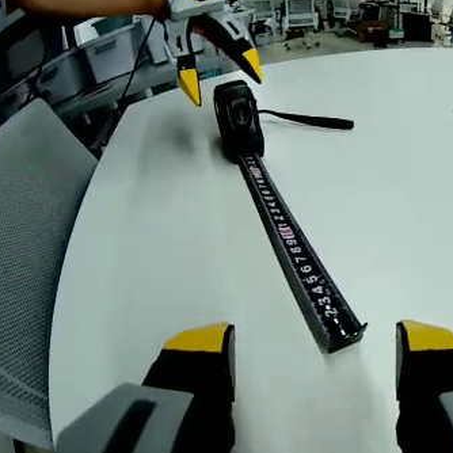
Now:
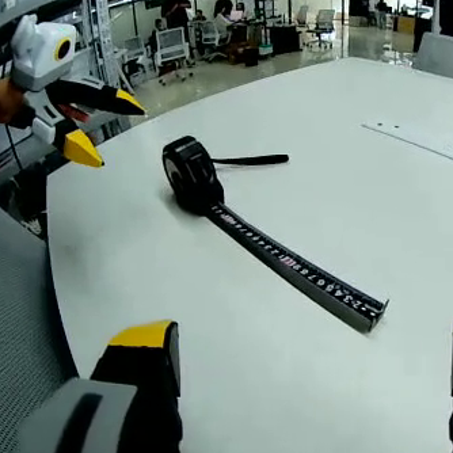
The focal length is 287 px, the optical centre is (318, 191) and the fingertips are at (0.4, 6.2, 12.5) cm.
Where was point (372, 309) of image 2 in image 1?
[344, 326]
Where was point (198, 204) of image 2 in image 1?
[232, 150]
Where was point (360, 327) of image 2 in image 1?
[320, 341]
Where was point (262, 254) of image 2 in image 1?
[266, 216]
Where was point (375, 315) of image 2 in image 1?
[343, 336]
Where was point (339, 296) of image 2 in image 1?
[316, 293]
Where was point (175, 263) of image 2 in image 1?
[187, 203]
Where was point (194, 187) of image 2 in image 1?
[231, 133]
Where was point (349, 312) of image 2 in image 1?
[316, 317]
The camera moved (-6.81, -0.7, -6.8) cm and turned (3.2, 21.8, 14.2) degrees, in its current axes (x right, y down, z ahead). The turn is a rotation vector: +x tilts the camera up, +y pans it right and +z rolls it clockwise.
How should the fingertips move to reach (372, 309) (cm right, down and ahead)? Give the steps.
Same point in image 1: (344, 326)
Lens distortion: noticeable, but triangulation still works here
Without the rotation = (344, 326) rotated by (-3.2, -21.8, -14.2) degrees = (270, 351)
Shift in x = 270 − 372 = -102 px
Pixels from centre = 270 − 318 = -48 px
Depth = (focal length × move right − pixels from centre × move ahead) / shift = (287 × (-6.81) − (-48) × (-6.8)) / (-102) = (-1954.47 − 326.4) / (-102) = -2280.87 / (-102) = 22.4 cm
Right of the camera ≈ 4.5 cm
Down from the camera ≈ 9.9 cm
From the fingertips = (right, down, depth) − fingertips = (4.5, 9.9, 22.4) − (0.4, 6.2, 12.5) = (4.1, 3.7, 9.9) cm
Between the fingers? no
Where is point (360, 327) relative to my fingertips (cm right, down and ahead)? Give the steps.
Same point in image 1: (320, 341)
Lens distortion: noticeable, but triangulation still works here
Without the rotation = (320, 341) rotated by (-3.2, -21.8, -14.2) degrees = (249, 378)
Shift in x = 249 − 360 = -111 px
Pixels from centre = 249 − 318 = -69 px
Depth = (focal length × move right − pixels from centre × move ahead) / shift = (287 × (-6.81) − (-69) × (-6.8)) / (-111) = (-1954.47 − 469.2) / (-111) = -2423.67 / (-111) = 21.8 cm
Right of the camera ≈ 3.5 cm
Down from the camera ≈ 11.3 cm
From the fingertips = (right, down, depth) − fingertips = (3.5, 11.3, 21.8) − (0.4, 6.2, 12.5) = (3.1, 5.1, 9.3) cm
Between the fingers? no
